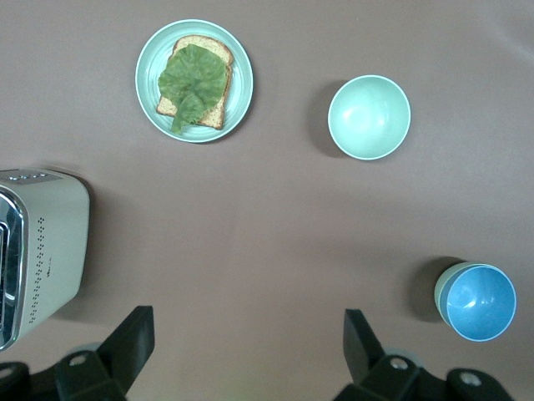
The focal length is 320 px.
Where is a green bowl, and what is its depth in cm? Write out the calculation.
Pixel: (370, 108)
Edges: (369, 75), (369, 159)
Apparent span = 159 - 75 = 84 px
Physical span: about 13.6 cm
Distance = focal length * physical span / apparent span = 320 * 13.6 / 84 = 51.8 cm
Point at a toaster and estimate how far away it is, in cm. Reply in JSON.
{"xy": [43, 202], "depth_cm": 47.0}
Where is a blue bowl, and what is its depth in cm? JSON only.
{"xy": [476, 300], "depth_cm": 61.2}
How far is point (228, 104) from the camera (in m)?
0.565
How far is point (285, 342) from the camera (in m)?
0.649
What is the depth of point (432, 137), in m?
0.583
